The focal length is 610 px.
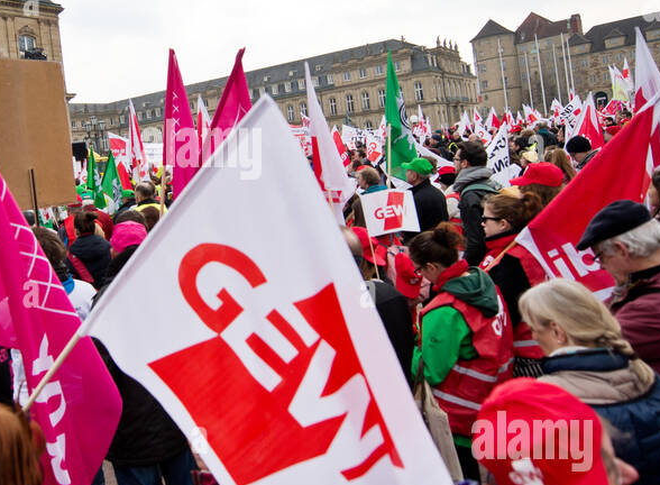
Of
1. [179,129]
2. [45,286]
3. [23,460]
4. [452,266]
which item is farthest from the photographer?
[179,129]

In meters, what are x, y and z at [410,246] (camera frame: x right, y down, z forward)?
(0.38, 0.01, 3.43)

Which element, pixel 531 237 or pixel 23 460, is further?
pixel 531 237

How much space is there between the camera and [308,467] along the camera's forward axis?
63.0 inches

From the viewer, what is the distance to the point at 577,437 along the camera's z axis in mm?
1487

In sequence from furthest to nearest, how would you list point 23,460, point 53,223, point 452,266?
point 53,223 > point 452,266 > point 23,460

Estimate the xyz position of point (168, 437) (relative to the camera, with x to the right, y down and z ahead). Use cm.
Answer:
(-87, 102, 320)

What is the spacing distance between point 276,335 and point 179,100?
4.27 m

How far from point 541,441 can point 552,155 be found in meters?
5.76

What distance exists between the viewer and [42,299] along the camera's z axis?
245 cm

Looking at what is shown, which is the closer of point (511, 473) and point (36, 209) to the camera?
point (511, 473)

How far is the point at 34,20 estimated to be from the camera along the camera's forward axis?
31.6m

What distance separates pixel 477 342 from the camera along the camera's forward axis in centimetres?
321

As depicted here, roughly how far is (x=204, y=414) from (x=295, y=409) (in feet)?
0.78

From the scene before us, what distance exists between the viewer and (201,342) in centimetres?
161

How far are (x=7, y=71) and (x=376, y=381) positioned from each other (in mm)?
3422

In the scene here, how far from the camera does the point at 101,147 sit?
226 feet

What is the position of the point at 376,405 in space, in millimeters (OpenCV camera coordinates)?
(98, 413, 1661)

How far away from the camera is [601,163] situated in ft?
12.5

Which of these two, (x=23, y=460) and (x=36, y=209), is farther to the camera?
(x=36, y=209)

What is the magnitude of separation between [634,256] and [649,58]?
501cm

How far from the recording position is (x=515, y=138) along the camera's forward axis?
46.3 ft

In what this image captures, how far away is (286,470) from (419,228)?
4.54 metres
